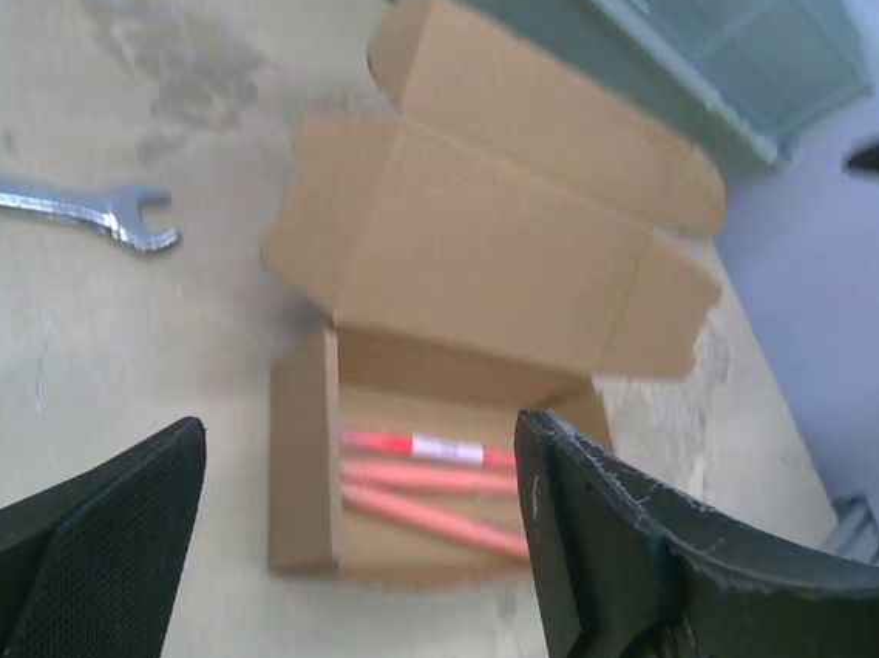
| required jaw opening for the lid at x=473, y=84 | 2.0 in |
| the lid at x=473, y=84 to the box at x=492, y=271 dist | 3.4 in |
